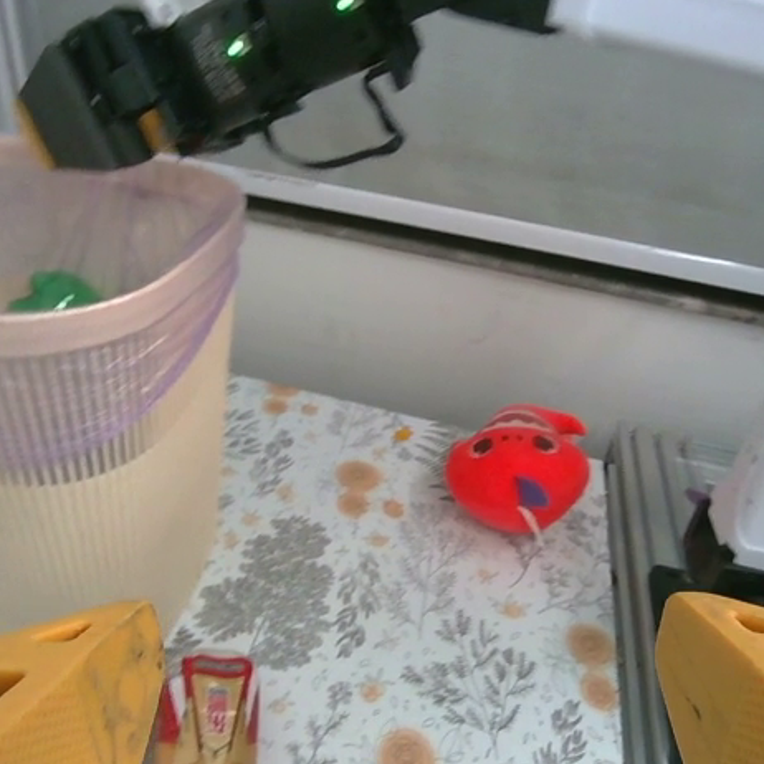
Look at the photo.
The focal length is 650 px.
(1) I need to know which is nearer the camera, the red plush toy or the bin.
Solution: The bin.
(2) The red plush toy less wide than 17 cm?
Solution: Yep.
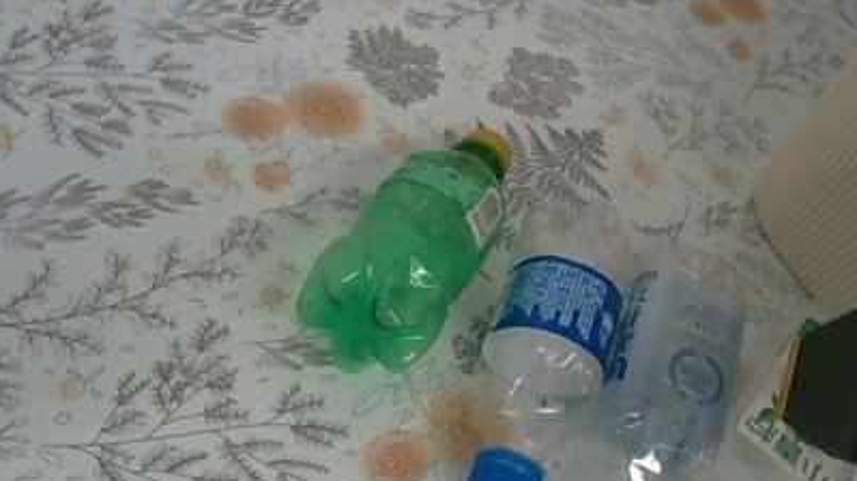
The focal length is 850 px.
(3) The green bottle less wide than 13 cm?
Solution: Yep.
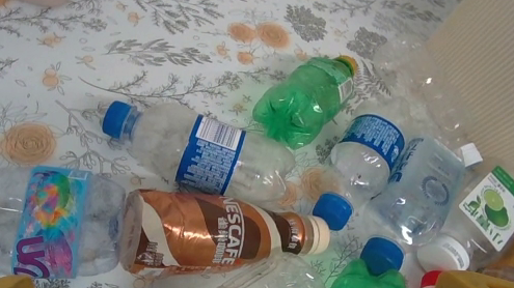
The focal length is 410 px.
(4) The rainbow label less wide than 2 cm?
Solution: Nope.
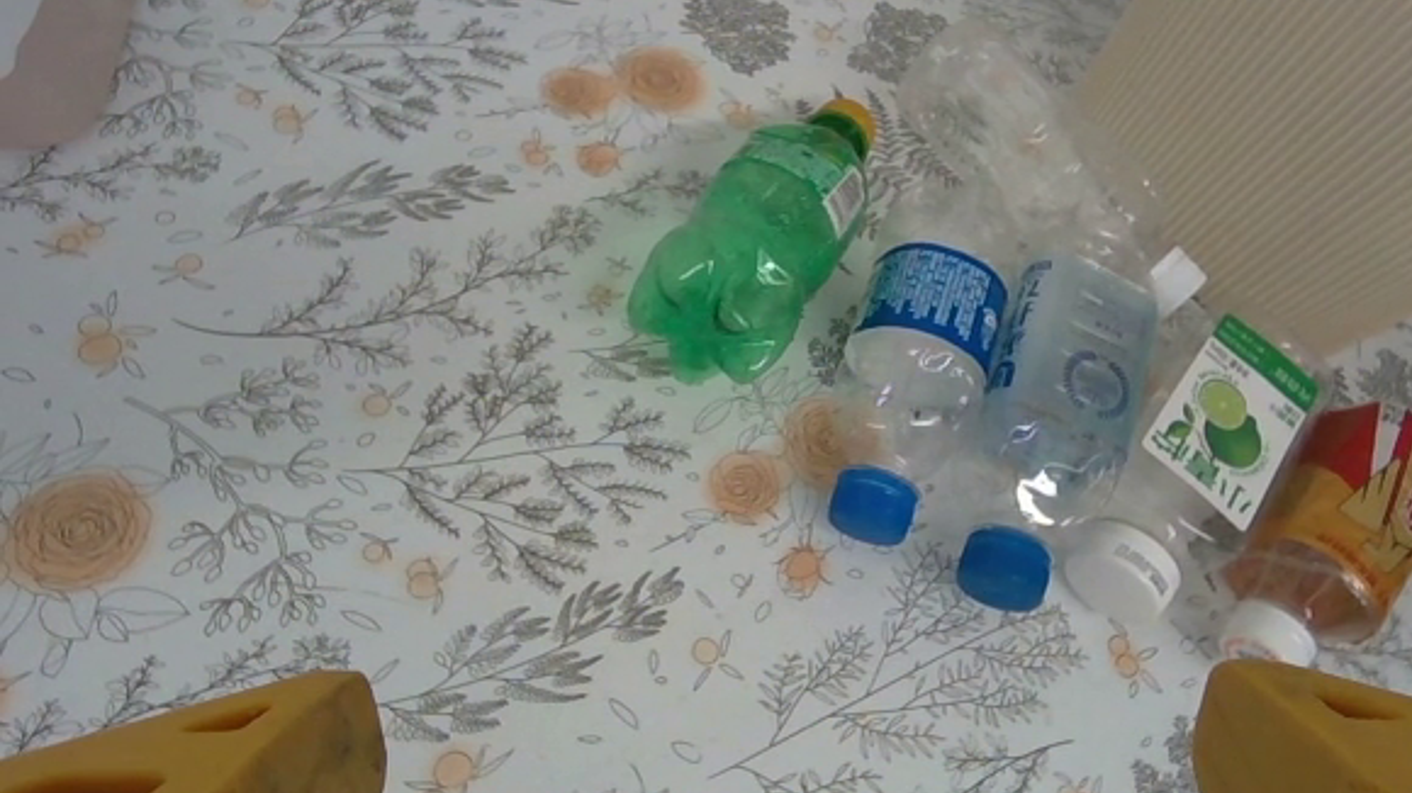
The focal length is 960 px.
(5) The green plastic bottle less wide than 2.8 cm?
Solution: Nope.
